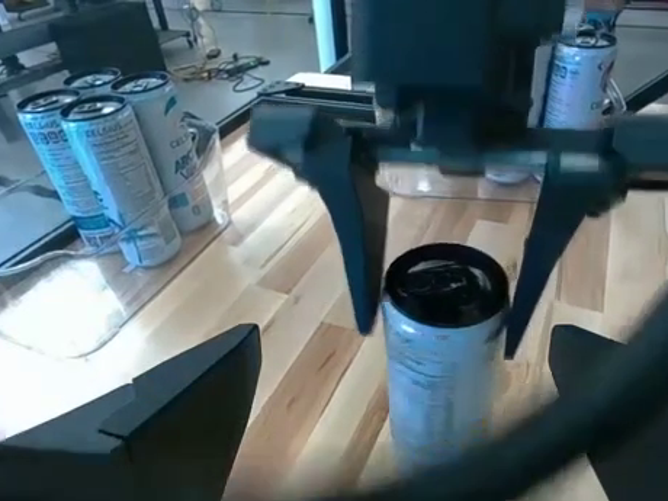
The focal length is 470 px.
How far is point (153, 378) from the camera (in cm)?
7.5
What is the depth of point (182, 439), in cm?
7.1
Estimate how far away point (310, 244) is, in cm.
49.4
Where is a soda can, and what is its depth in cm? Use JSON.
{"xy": [148, 87], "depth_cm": 43.4}
